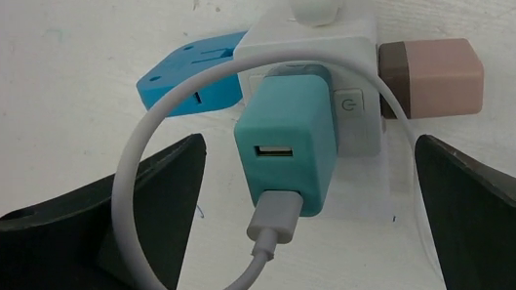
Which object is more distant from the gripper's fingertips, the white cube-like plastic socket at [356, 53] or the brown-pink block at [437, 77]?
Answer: brown-pink block
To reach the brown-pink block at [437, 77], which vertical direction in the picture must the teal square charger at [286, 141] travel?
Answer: up
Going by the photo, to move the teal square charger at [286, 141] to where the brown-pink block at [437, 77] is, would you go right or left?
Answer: right
